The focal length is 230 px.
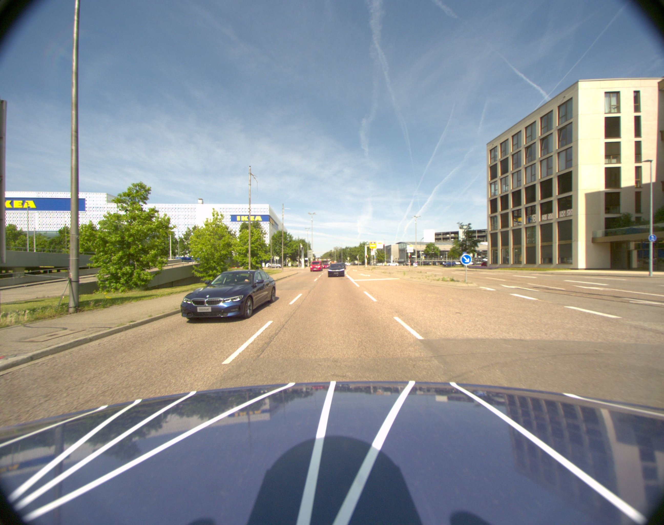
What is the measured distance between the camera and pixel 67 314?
23.8ft

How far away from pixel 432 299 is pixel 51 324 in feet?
43.3

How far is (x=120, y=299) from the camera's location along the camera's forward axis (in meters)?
12.1

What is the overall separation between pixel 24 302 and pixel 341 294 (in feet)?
52.5

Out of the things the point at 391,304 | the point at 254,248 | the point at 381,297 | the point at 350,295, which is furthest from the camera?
the point at 254,248

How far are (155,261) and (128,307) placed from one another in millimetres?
6230

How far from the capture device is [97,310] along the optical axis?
321 inches

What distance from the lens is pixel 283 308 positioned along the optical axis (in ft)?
30.4

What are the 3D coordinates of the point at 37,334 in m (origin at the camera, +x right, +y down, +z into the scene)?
(-7.17, 1.68, 5.66)

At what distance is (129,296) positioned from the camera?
13501 millimetres

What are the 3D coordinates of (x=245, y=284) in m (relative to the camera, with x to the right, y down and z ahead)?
(-3.41, 0.75, 9.00)

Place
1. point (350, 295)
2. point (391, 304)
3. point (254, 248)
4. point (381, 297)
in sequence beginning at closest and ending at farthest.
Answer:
point (391, 304) → point (381, 297) → point (350, 295) → point (254, 248)

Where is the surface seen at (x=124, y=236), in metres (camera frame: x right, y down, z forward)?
(-11.92, -1.64, 13.33)

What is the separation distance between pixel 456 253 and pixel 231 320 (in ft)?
210

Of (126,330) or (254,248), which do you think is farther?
(254,248)

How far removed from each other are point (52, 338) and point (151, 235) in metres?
10.2

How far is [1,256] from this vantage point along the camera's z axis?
19.6 feet

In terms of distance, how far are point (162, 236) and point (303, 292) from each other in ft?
30.6

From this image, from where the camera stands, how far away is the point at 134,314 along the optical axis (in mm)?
7918

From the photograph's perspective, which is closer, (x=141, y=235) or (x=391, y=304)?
(x=391, y=304)

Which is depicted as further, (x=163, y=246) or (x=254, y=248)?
(x=254, y=248)

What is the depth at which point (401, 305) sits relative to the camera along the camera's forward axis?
9397mm

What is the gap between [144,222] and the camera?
45.7ft
